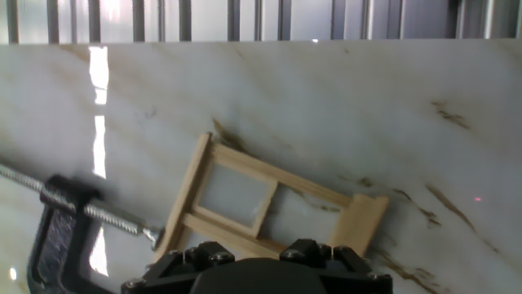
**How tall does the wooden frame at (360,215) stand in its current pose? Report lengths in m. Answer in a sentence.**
In this pose, the height of the wooden frame at (360,215) is 0.022 meters.

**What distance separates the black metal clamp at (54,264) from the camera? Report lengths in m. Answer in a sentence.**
Looking through the camera, the black metal clamp at (54,264) is about 0.320 meters away.

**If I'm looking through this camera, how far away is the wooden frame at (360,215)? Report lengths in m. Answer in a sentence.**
The scene depth at the wooden frame at (360,215) is 0.267 meters.

